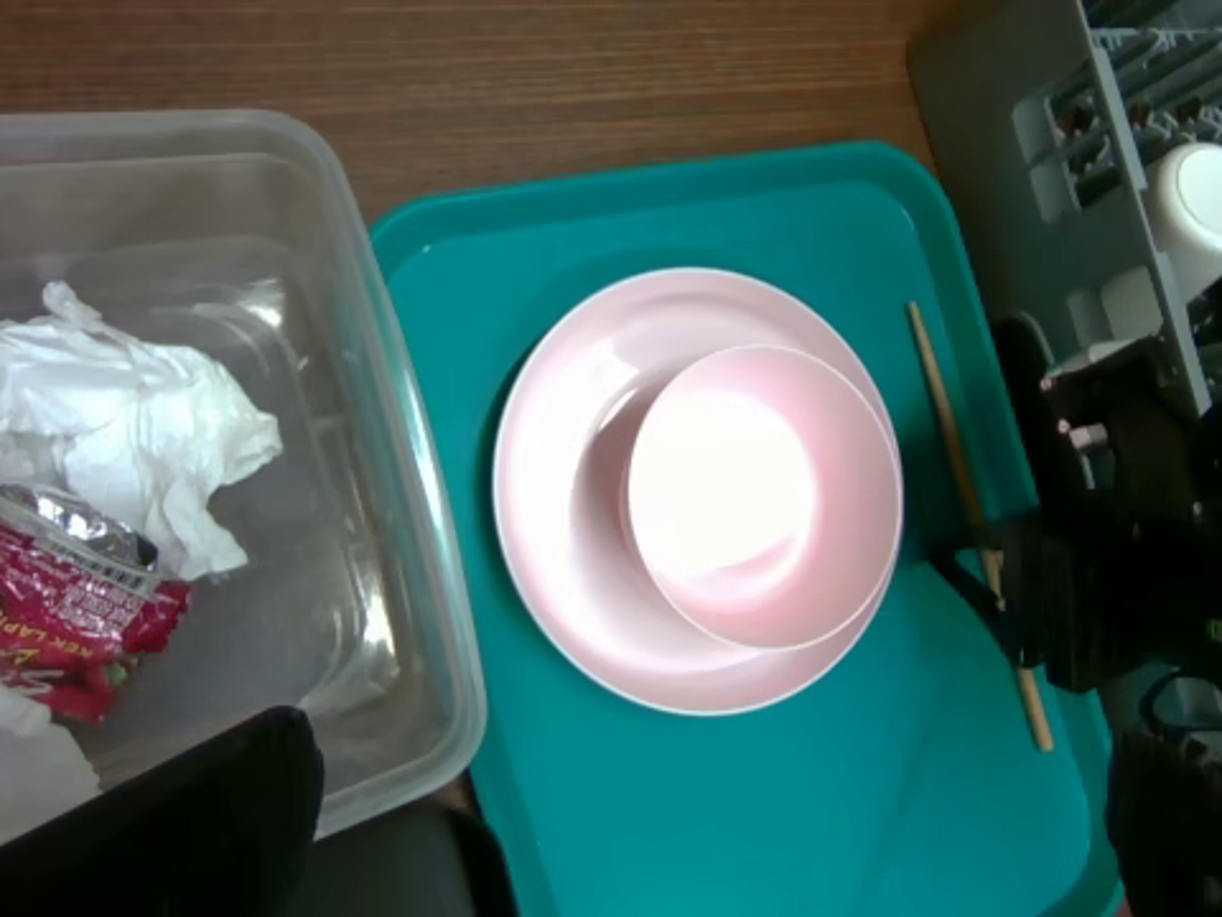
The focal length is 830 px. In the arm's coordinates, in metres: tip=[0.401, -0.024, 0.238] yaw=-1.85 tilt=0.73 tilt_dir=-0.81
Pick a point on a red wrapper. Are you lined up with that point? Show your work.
Red wrapper: at (44, 615)
Spot straight below the gripper: (496, 660)
Offset right in the image ≈ -0.116 m
Offset up in the image ≈ 0.010 m
Image right, in the arm's axes = (cos(yaw), sin(yaw)) = (cos(-1.85), sin(-1.85)) = (-0.276, -0.961)
Image up, in the arm's axes = (-sin(yaw), cos(yaw)) = (0.961, -0.276)
Move = offset right * image right + offset up * image up = -0.116 * (-0.276, -0.961) + 0.010 * (0.961, -0.276) = (0.042, 0.109) m
New position = tip + move = (0.401, -0.024) + (0.042, 0.109) = (0.443, 0.085) m
Length of the move = sqrt(0.042^2 + 0.109^2) = 0.117 m
Lined up (within 0.02 m)? 0.117 >= 0.02, so no
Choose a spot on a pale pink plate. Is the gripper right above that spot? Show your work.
Pale pink plate: at (683, 314)
Spot straight below the gripper: (496, 660)
Offset right in the image ≈ 0.088 m
Offset up in the image ≈ 0.139 m
Image right, in the arm's axes = (cos(yaw), sin(yaw)) = (cos(-1.85), sin(-1.85)) = (-0.276, -0.961)
Image up, in the arm's axes = (-sin(yaw), cos(yaw)) = (0.961, -0.276)
Move = offset right * image right + offset up * image up = 0.088 * (-0.276, -0.961) + 0.139 * (0.961, -0.276) = (0.109, -0.123) m
New position = tip + move = (0.401, -0.024) + (0.109, -0.123) = (0.510, -0.147) m
Length of the move = sqrt(0.109^2 + (-0.123)^2) = 0.164 m
Lined up (within 0.02 m)? 0.164 >= 0.02, so no
